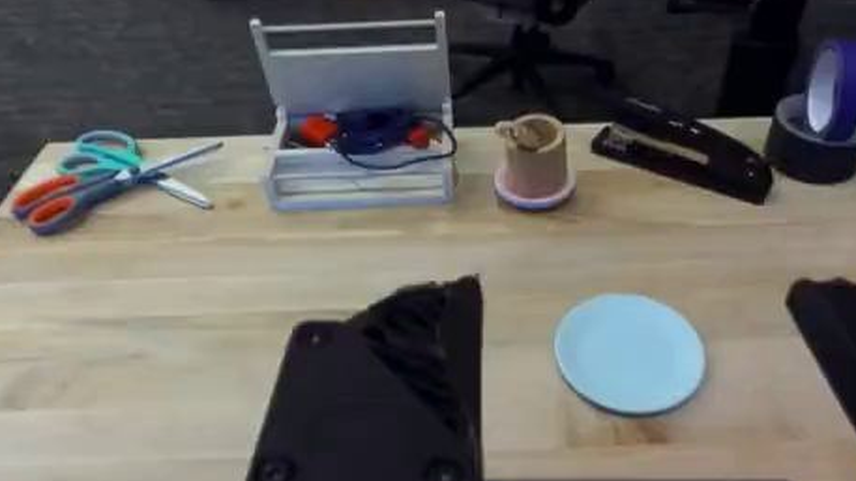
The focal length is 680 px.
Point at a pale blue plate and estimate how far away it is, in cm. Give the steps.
Location: (626, 341)
Edge pixels: (555, 354), (703, 354)
Size in pixels = 703 − 555 = 148 px
Physical size ≈ 11.4 cm
Distance = focal length × physical size / size in pixels = 680 × 11.4 / 148 = 52.4 cm
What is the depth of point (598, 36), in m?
2.79
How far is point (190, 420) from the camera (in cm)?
51.0
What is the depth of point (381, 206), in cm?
68.1
